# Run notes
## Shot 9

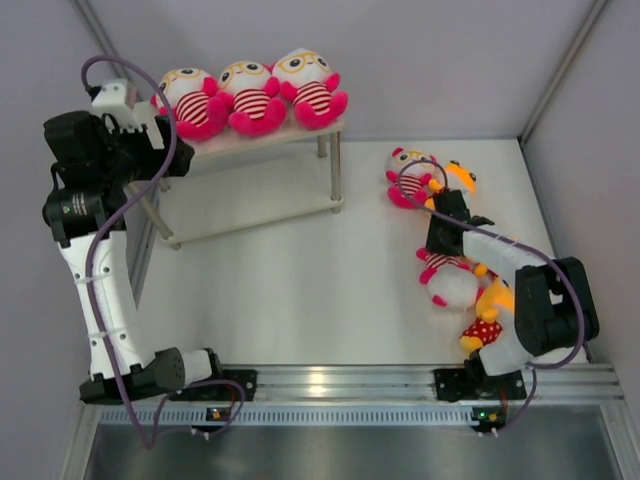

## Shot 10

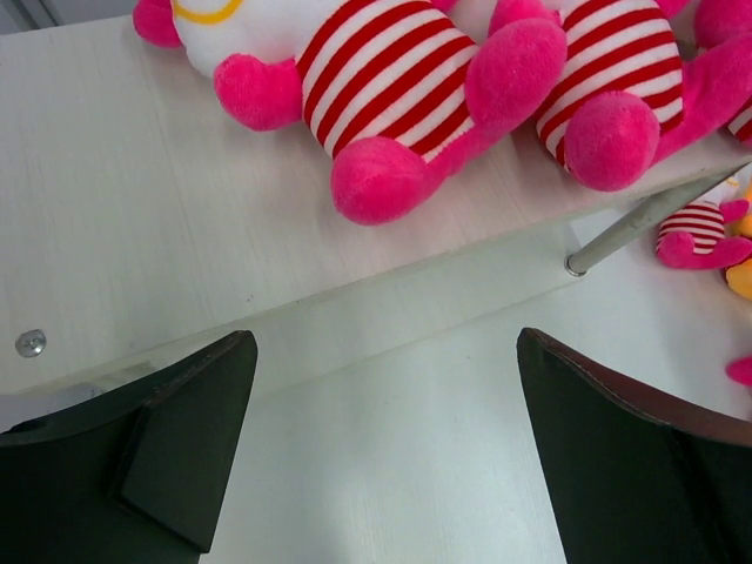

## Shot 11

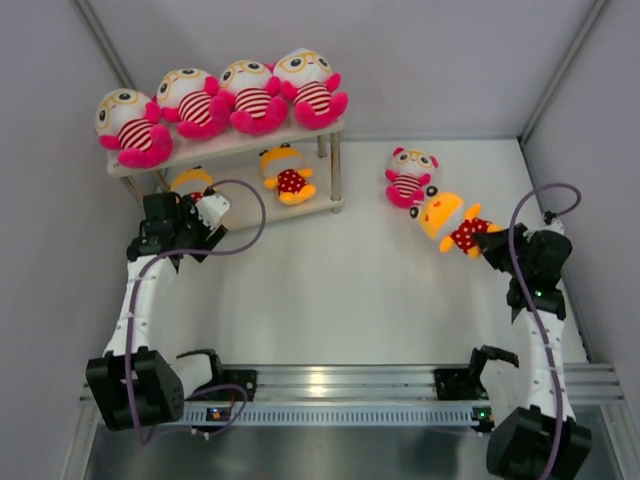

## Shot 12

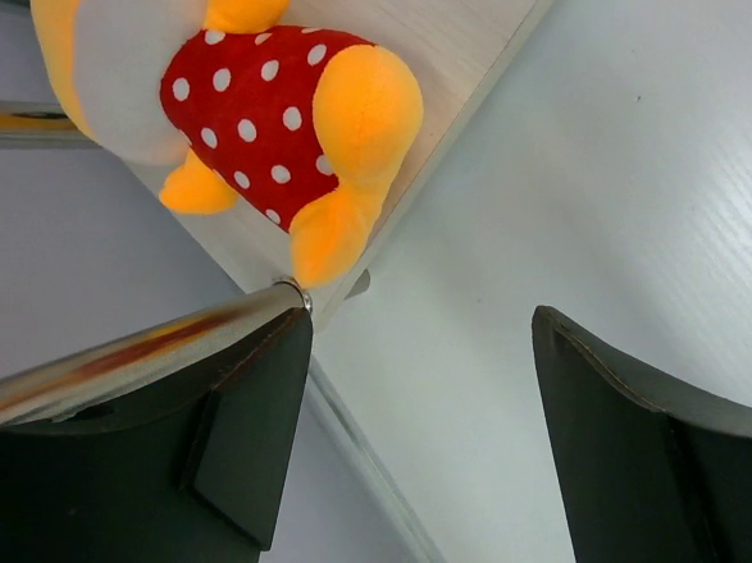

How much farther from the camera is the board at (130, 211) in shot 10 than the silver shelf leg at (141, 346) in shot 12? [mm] 33 mm
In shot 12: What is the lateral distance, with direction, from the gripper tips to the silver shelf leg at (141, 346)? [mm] Left by 108 mm
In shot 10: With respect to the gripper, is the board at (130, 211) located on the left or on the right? Left
